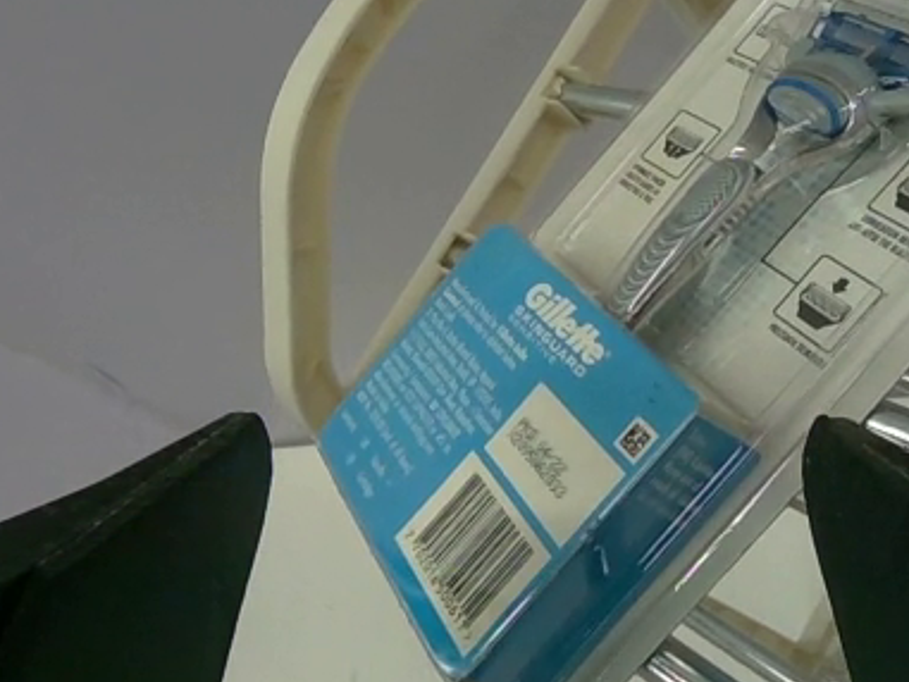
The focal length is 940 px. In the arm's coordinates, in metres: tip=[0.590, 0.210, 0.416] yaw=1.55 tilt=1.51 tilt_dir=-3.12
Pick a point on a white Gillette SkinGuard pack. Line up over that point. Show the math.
White Gillette SkinGuard pack: pixel (566, 449)
Where the gripper would land: (622, 487)
Error right in the picture ≈ -0.011 m
Error up in the picture ≈ 0.011 m
Picture right, in the arm's axes = (cos(yaw), sin(yaw)) = (cos(1.55), sin(1.55)) = (0.021, 1.000)
Picture up, in the arm's axes = (-sin(yaw), cos(yaw)) = (-1.000, 0.021)
Move = error right × picture right + error up × picture up = -0.011 × (0.021, 1.000) + 0.011 × (-1.000, 0.021) = (-0.011, -0.011) m
New position = tip + move = (0.590, 0.210) + (-0.011, -0.011) = (0.579, 0.199) m
Distance to move = √((-0.011)² + (-0.011)²) = 0.016 m
Lined up to begin with (within 0.02 m)? 0.016 < 0.02, so yes
